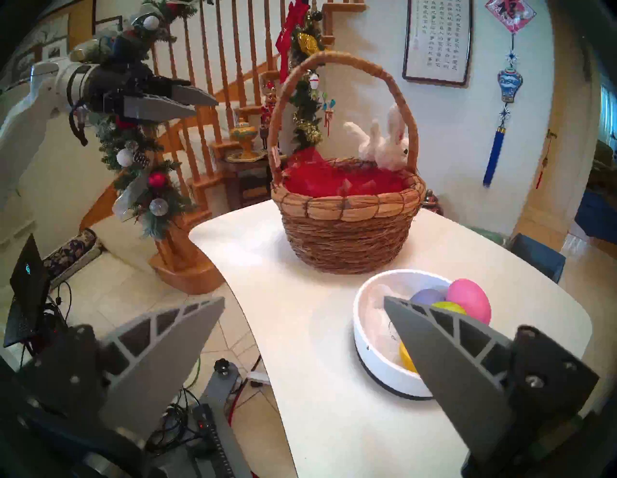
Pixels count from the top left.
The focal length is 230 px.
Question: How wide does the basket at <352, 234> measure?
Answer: around 9.0 inches

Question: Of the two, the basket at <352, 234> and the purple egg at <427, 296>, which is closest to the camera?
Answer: the purple egg

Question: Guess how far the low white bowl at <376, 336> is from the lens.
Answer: around 9.3 inches

